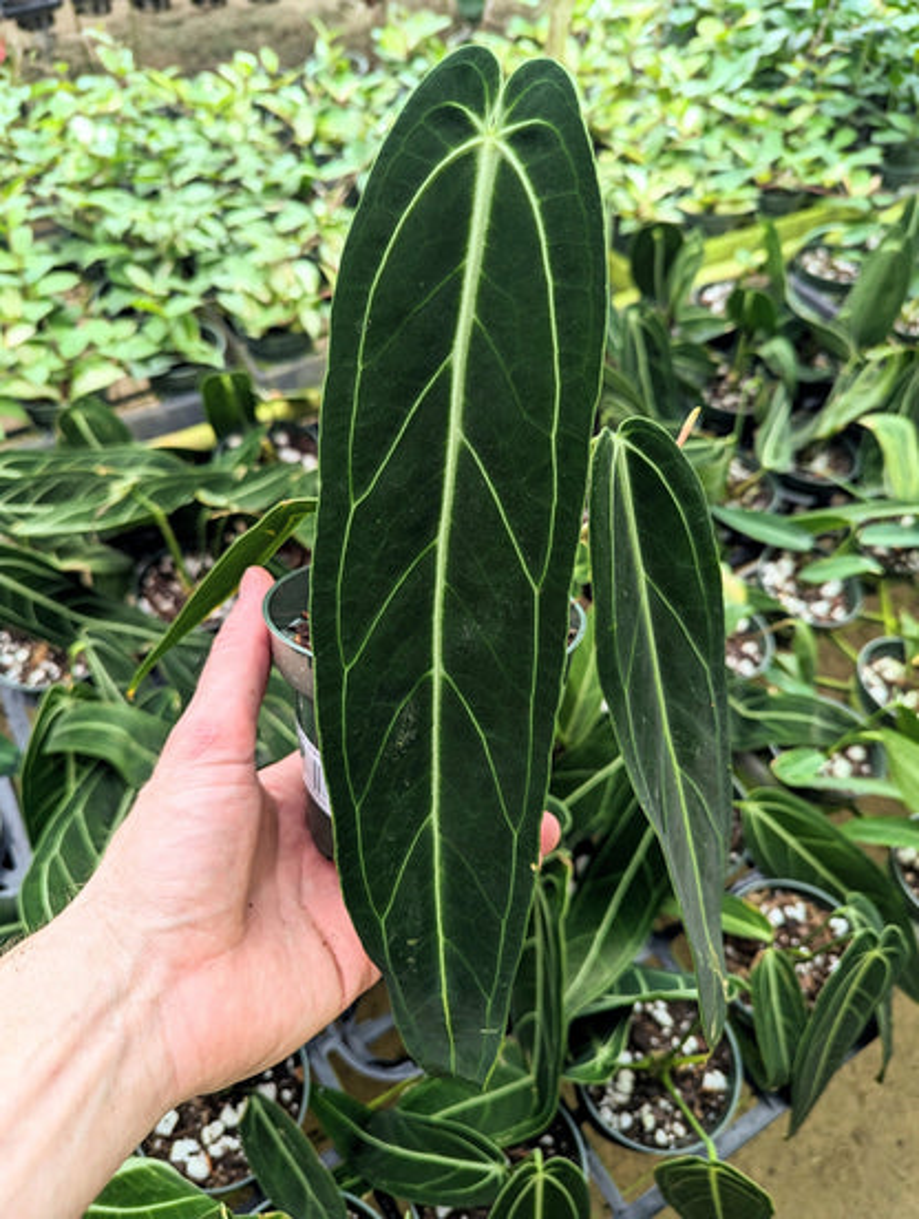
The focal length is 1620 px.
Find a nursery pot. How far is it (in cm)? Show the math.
Pixel: (301, 679)
Opposite edges: (308, 822), (573, 601)
Span in the image = √((573 − 308)² + (822 − 601)²) = 345 px
Real span ≈ 11.8 cm
Distance from the camera = focal length × real span ÷ span in the image = 1620 × 11.8 ÷ 345 = 55.4 cm
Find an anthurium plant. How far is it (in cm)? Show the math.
Pixel: (495, 553)
Opposite edges: (478, 49), (487, 1074)
Span in the image = √((487 − 478)² + (1074 − 49)²) = 1025 px
Real span ≈ 26.8 cm
Distance from the camera = focal length × real span ÷ span in the image = 1620 × 26.8 ÷ 1025 = 42.4 cm
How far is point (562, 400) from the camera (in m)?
0.416
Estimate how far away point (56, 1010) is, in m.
0.538
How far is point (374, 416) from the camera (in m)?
0.414
